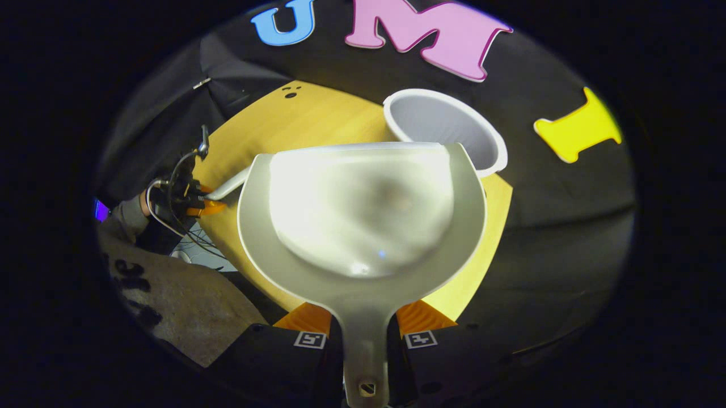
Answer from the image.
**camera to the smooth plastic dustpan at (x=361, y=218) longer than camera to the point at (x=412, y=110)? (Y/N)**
N

